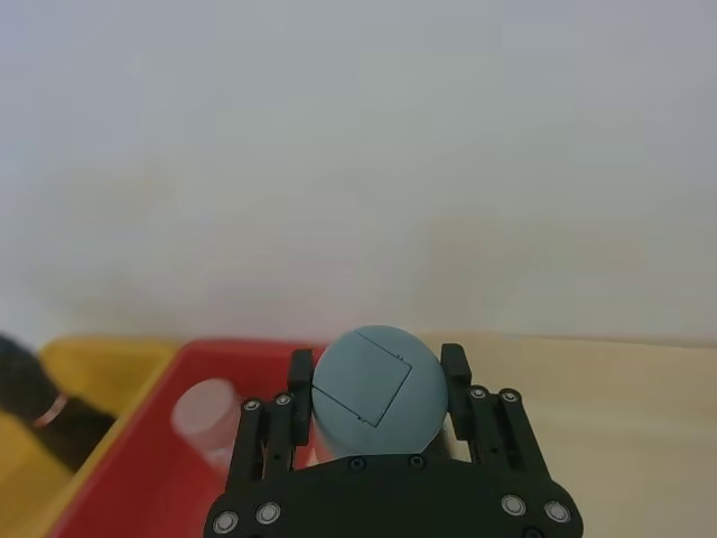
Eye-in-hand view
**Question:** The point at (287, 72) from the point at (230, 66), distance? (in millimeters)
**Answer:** roughly 36 mm

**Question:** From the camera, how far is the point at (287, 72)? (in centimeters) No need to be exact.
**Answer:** roughly 25 cm

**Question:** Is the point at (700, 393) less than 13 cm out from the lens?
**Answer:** no

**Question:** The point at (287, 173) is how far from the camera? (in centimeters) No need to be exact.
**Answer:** roughly 30 cm

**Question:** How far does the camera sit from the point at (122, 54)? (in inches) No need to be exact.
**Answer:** roughly 11 in

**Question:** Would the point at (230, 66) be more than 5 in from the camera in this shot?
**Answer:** yes

